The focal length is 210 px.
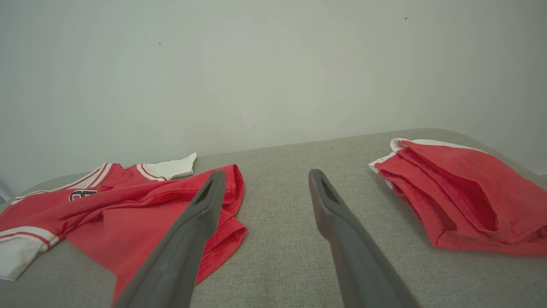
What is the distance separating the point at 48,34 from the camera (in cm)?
48.4

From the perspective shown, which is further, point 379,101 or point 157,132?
point 157,132

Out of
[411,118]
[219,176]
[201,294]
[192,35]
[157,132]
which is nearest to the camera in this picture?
[219,176]

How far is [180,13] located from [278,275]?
0.542 metres

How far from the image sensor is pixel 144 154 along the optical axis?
630mm

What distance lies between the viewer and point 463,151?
24.3 cm

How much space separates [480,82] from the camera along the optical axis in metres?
0.480

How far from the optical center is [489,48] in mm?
446

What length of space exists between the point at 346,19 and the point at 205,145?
0.471 m

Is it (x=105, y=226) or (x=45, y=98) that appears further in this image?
(x=45, y=98)

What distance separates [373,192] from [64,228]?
402mm

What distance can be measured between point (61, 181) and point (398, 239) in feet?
2.257

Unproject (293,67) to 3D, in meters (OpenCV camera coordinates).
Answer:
(0.048, -0.204, 0.495)

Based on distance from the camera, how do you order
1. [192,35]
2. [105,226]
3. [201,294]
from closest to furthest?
[201,294], [105,226], [192,35]

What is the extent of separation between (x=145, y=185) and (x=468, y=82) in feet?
2.308

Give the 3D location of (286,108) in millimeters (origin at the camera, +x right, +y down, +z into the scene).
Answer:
(35, -115, 542)

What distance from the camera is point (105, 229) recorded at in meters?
0.228

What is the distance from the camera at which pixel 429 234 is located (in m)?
0.181

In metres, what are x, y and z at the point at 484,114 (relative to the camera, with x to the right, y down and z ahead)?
(0.542, -0.100, 0.514)

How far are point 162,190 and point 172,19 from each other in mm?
410

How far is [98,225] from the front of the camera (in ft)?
0.857

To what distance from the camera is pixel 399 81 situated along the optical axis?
1.620ft

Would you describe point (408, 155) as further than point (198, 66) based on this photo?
No
